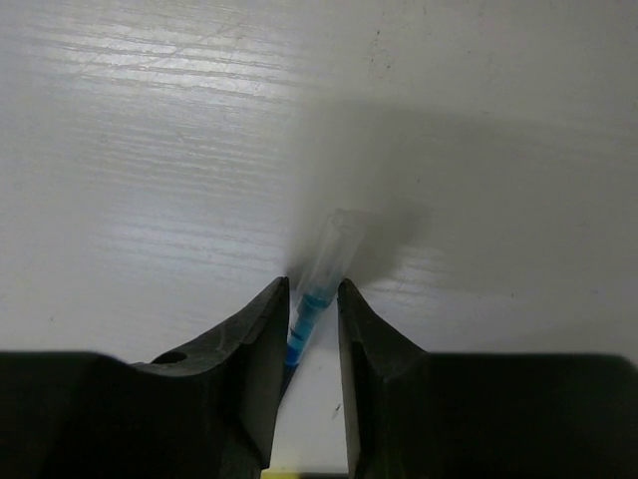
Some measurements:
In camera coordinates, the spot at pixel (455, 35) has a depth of 10.7 cm.
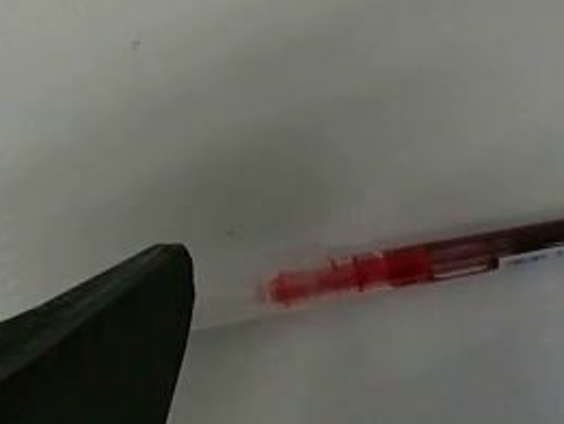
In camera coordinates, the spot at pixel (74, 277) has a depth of 20.3 cm.
